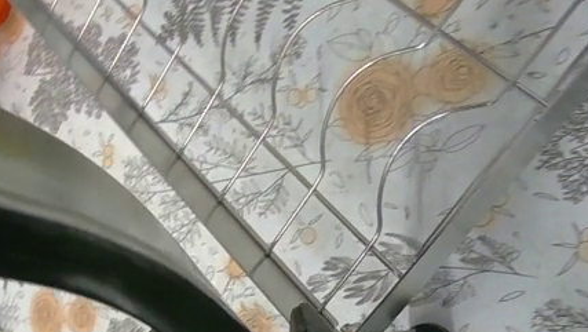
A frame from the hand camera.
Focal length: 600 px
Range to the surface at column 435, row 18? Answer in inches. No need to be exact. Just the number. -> 12
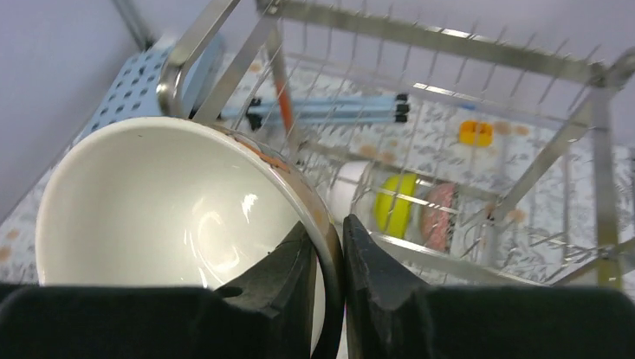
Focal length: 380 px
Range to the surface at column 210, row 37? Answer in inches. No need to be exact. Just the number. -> 13
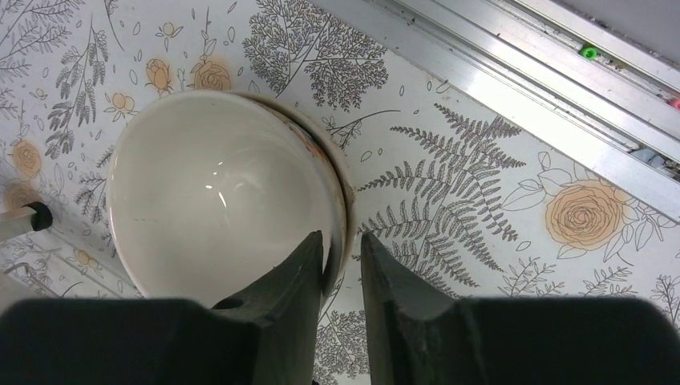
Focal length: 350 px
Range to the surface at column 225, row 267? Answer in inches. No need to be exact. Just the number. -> 7
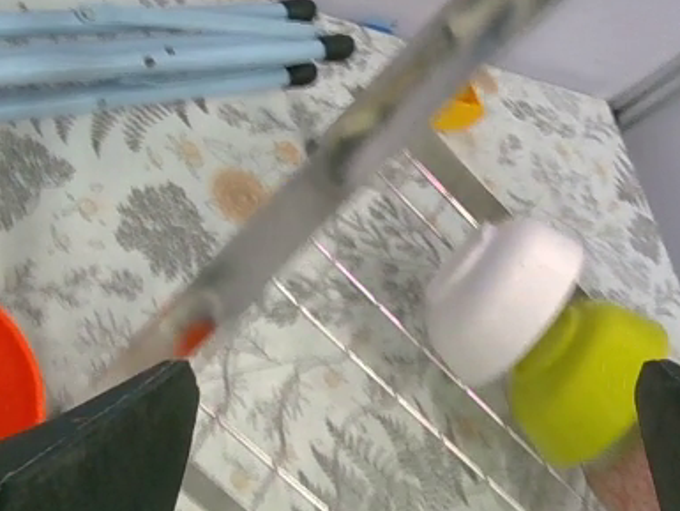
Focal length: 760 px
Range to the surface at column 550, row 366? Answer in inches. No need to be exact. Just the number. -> 17
